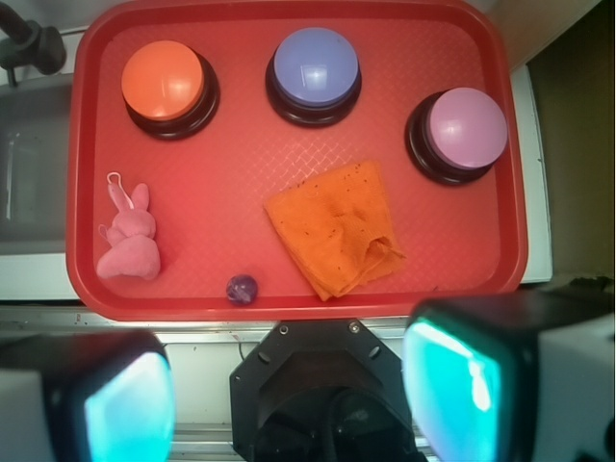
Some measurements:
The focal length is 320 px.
[INFO] the spot at pixel (473, 23) depth value: 11.8in
[INFO] the spot at pixel (146, 301) range from camera: 10.9in
[INFO] sensor-to-spot at pixel (240, 231) distance: 11.2in
[INFO] the spot at pixel (73, 110) observed depth: 10.8in
[INFO] measured depth of the spot at pixel (414, 180): 11.6in
[INFO] the spot at pixel (508, 112) camera distance: 11.2in
